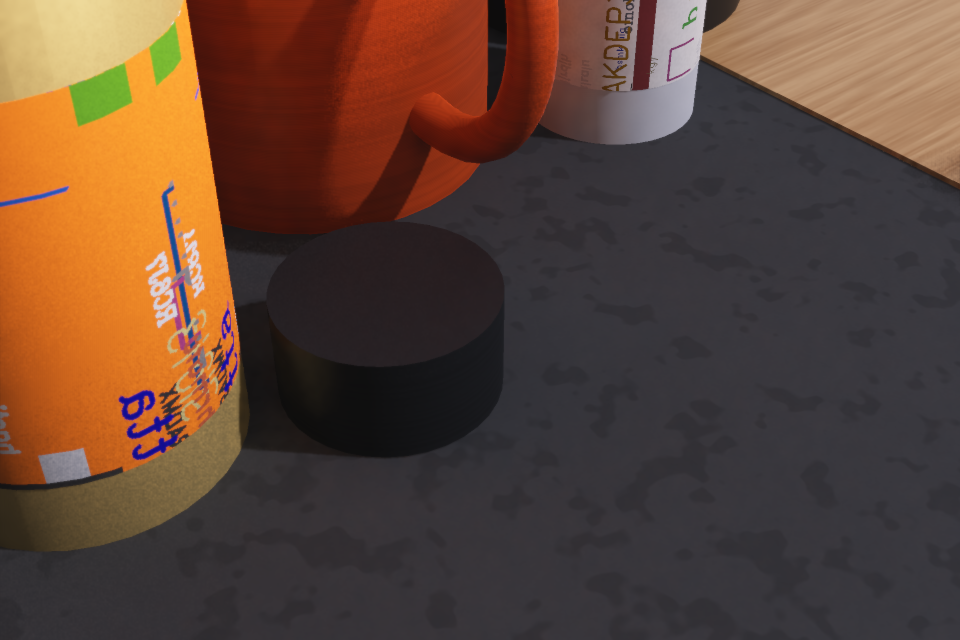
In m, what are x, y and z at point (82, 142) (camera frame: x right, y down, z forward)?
(-0.054, -0.024, 0.168)

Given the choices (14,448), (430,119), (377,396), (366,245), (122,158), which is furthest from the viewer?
(430,119)

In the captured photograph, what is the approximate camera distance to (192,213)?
19.2 cm

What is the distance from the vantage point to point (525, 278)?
0.269 metres

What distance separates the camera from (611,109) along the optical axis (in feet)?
1.003

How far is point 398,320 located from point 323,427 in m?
0.024

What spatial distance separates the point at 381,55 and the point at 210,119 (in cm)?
4.0

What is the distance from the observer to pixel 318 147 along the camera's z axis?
26.8 centimetres

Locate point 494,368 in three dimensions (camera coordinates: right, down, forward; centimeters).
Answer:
(0.3, 0.9, 23.0)

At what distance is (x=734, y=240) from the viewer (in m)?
0.280

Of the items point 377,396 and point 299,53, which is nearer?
point 377,396

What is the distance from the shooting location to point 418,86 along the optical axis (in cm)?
26.9

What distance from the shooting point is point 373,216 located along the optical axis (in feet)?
0.926

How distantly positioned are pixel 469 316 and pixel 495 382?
0.016 m

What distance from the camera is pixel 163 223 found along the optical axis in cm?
18.6

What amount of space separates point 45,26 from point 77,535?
0.090 metres

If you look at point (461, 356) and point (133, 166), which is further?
point (461, 356)
